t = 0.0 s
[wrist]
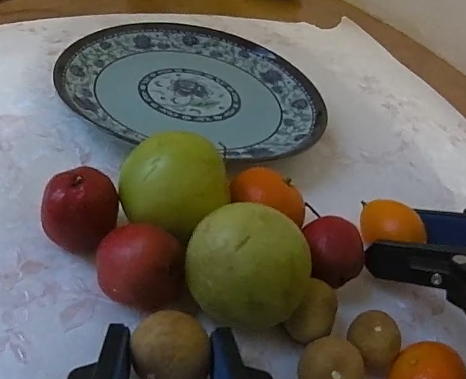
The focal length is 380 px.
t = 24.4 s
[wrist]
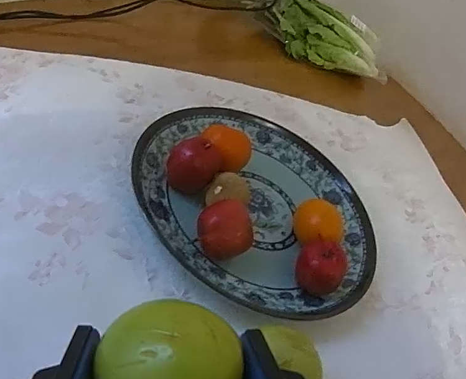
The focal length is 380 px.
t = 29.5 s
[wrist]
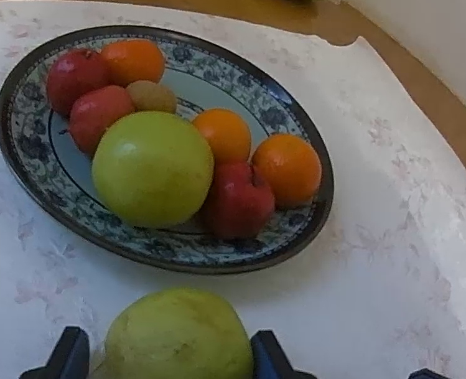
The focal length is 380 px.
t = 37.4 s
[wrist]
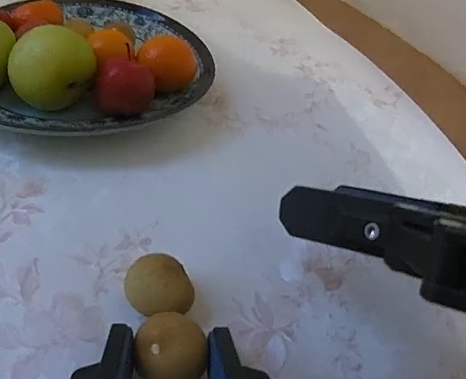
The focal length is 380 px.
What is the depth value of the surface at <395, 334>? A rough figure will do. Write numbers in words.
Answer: Seventeen centimetres
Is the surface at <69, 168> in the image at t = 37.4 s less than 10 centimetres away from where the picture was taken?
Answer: No
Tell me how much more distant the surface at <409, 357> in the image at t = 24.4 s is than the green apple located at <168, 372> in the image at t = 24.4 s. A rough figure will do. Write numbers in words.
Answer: Fourteen centimetres
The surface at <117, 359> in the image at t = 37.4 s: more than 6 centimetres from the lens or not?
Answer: Yes
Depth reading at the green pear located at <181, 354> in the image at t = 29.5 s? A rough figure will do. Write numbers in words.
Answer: Nine centimetres
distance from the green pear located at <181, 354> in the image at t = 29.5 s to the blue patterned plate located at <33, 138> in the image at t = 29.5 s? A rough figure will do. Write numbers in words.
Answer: Twelve centimetres
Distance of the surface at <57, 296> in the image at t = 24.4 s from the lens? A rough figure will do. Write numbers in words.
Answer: Sixteen centimetres
